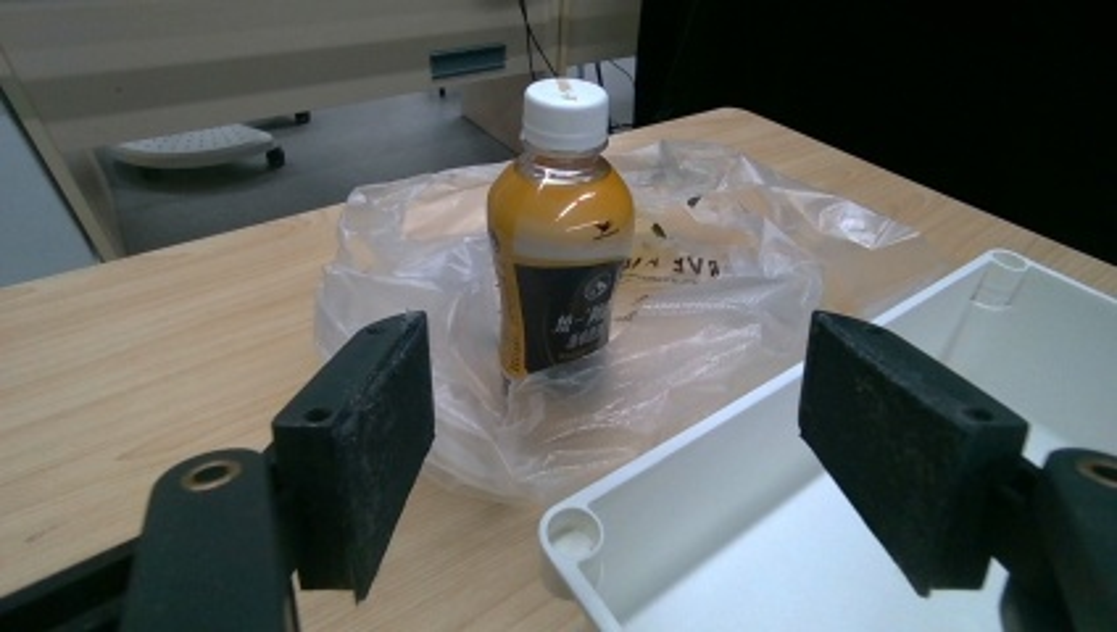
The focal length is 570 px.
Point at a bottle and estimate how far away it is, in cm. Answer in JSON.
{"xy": [559, 198], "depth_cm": 20.4}
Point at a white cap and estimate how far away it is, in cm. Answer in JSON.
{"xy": [565, 101], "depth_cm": 19.1}
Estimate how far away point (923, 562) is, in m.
0.074
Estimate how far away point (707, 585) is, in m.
0.234
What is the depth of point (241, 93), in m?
1.217
